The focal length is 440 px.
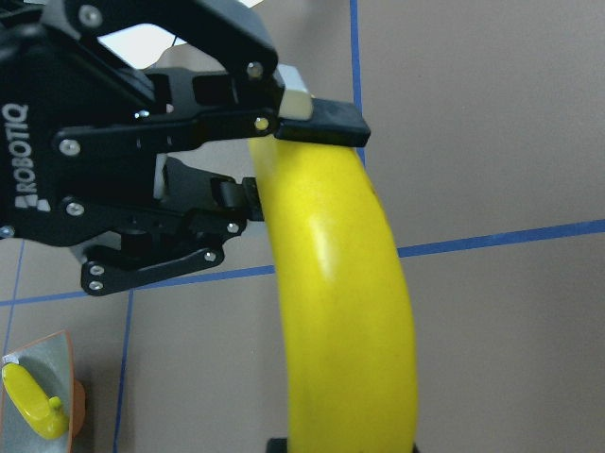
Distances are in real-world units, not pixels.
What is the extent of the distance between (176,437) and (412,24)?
1.865 ft

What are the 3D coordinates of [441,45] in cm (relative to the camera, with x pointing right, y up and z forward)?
(14.5, 18.7, 45.3)

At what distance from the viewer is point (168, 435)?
556 mm

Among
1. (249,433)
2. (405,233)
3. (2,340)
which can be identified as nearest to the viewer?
(405,233)

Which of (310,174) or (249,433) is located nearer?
(310,174)

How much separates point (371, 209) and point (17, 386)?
74.1cm

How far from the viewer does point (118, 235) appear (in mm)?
154

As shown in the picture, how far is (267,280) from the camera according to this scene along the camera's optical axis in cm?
51.9

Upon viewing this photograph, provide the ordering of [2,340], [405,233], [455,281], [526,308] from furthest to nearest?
[2,340]
[405,233]
[455,281]
[526,308]

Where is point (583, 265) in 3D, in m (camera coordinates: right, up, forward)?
(0.220, -0.032, 0.340)

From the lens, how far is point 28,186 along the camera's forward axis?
0.130 meters

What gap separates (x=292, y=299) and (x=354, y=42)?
0.469 m

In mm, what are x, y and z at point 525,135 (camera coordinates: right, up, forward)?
(197, 80, 387)

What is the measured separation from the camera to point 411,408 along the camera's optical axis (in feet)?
0.377

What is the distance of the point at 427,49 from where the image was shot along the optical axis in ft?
1.515

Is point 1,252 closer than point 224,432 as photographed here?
No

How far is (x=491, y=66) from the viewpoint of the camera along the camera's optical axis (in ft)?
1.371

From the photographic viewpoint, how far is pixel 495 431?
350 mm

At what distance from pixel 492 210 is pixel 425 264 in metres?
0.076

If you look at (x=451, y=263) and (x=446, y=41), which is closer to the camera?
(x=451, y=263)

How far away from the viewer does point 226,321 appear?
543 millimetres

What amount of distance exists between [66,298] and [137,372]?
0.827ft

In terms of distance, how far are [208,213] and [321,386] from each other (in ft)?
0.243
